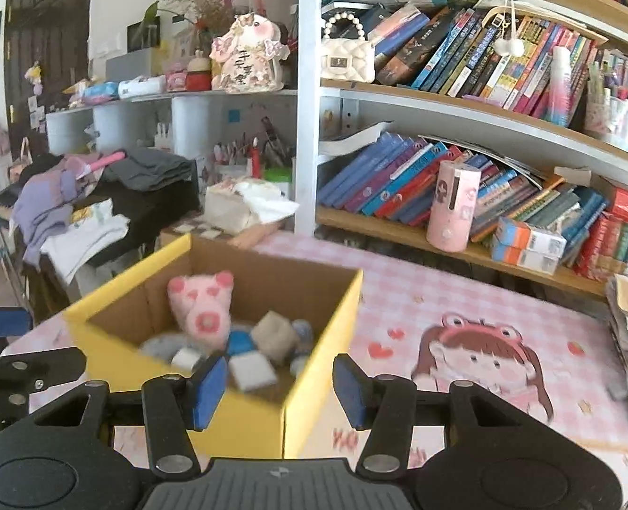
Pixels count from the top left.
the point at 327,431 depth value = 12.7 inches
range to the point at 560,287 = 22.9 inches
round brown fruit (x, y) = no round brown fruit in view
